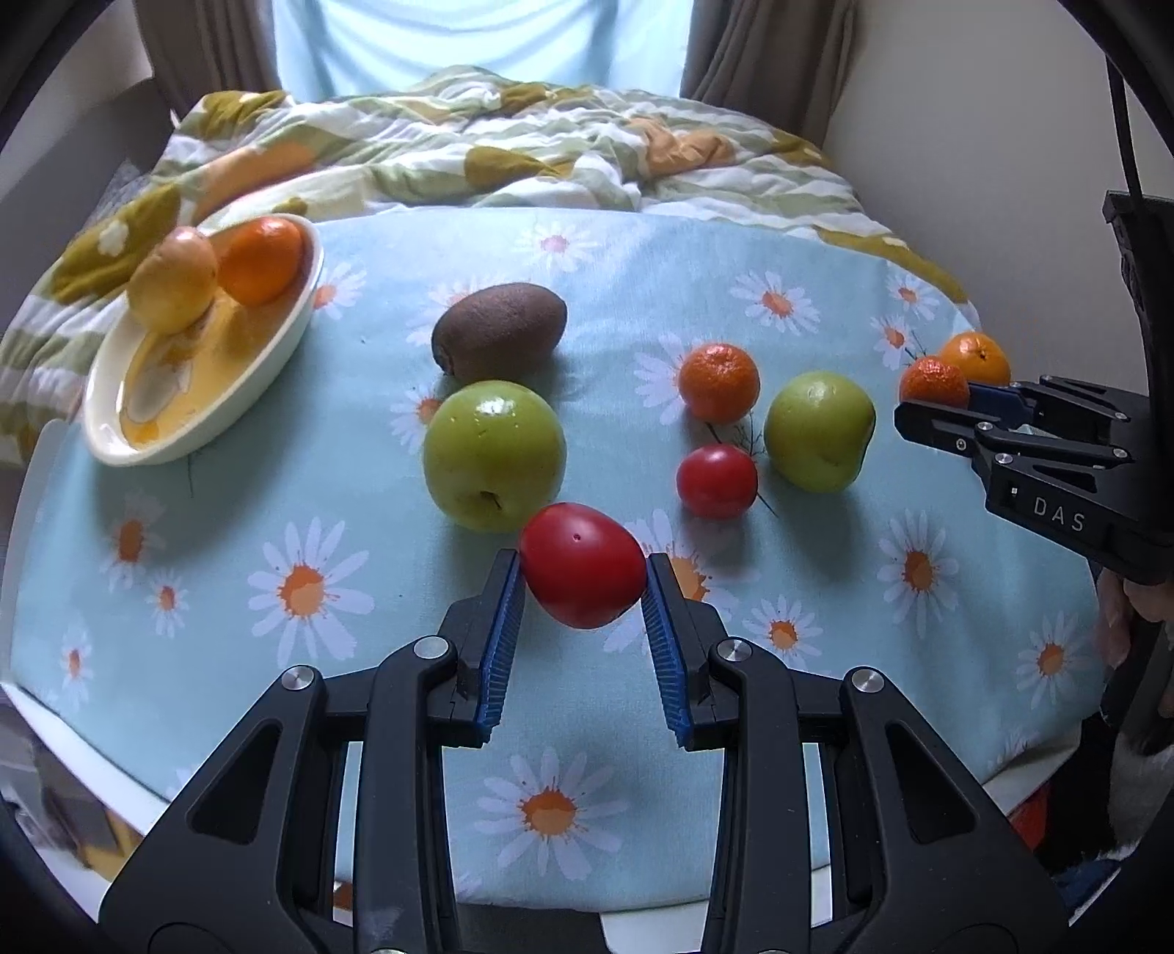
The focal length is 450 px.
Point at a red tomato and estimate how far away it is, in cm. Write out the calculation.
Position in the image: (582, 563)
Edge pixels: (538, 513), (622, 614)
Size in the image = sqrt((622 - 538)^2 + (614 - 513)^2) = 131 px
Actual size ≈ 3.3 cm
Distance = focal length * actual size / size in the image = 450 * 3.3 / 131 = 11.3 cm
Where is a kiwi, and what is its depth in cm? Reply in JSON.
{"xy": [500, 331], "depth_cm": 18.6}
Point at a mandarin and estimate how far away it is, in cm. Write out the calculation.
Position in the image: (717, 382)
Edge pixels: (701, 345), (738, 421)
Size in the image = sqrt((738 - 701)^2 + (421 - 345)^2) = 85 px
Actual size ≈ 3.8 cm
Distance = focal length * actual size / size in the image = 450 * 3.8 / 85 = 20.1 cm
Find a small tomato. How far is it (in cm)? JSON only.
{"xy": [716, 481], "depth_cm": 17.0}
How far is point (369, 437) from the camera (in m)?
0.194
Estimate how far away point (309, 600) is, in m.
0.154
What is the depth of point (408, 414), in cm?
20.0
